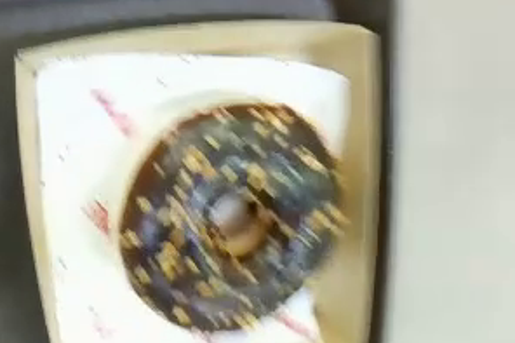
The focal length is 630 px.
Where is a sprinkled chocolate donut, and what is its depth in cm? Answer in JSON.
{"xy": [232, 215], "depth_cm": 22.8}
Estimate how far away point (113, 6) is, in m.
0.226
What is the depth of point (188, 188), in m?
0.216
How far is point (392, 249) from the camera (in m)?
0.283
